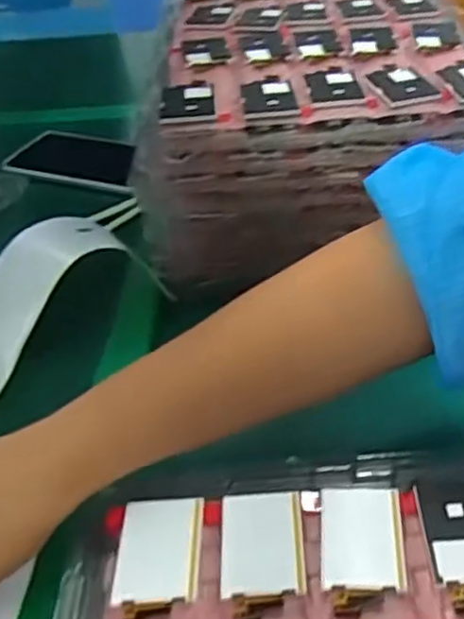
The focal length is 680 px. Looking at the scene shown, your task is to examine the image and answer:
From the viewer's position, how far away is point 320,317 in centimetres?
32.9

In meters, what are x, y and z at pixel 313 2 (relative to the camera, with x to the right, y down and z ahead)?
(0.069, -0.262, 0.558)

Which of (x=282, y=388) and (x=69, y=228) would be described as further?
(x=69, y=228)

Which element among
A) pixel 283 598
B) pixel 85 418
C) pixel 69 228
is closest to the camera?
pixel 283 598

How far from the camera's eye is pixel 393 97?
0.412m

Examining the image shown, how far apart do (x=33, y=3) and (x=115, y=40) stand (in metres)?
0.140

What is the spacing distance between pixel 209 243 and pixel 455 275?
229 mm

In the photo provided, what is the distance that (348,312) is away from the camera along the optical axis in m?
0.329

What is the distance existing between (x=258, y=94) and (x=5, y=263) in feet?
0.683

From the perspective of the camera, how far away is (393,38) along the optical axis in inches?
19.25

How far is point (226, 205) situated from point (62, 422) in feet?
0.653

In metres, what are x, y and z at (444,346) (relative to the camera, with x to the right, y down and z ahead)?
(0.095, 0.016, 0.297)

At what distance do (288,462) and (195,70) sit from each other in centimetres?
28.8

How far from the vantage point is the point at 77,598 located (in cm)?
30.4

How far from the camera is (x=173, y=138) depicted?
1.379 ft

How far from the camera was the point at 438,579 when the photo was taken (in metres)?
0.278

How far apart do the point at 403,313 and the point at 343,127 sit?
0.463 feet

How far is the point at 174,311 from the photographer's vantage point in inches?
19.17

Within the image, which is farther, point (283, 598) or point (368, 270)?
point (368, 270)

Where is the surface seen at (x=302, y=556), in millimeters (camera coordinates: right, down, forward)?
(31, 107, 300)

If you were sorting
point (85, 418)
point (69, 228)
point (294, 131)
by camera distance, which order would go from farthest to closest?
point (69, 228)
point (294, 131)
point (85, 418)

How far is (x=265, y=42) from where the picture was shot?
0.501 meters

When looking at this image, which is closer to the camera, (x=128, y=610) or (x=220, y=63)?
(x=128, y=610)
